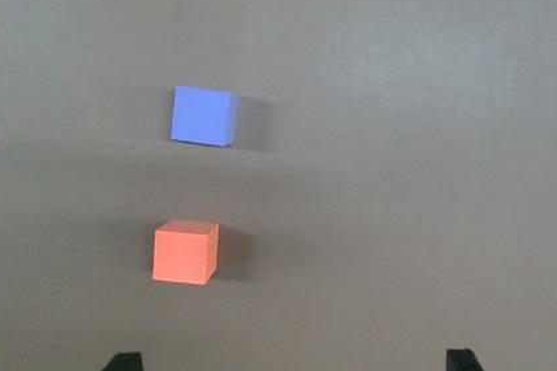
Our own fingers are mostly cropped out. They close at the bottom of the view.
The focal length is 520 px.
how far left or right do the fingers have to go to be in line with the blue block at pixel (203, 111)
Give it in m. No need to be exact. 0.13m to the left
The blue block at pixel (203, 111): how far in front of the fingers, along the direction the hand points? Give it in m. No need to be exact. Roughly 0.42m
